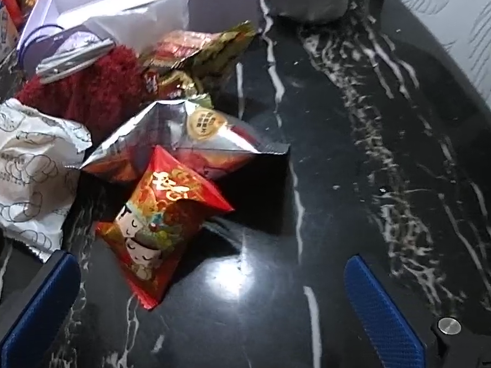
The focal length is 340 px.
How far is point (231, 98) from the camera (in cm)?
25.2
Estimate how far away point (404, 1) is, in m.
0.45
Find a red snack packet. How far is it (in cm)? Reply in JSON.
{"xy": [171, 200], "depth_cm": 15.3}
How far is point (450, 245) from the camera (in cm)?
15.1
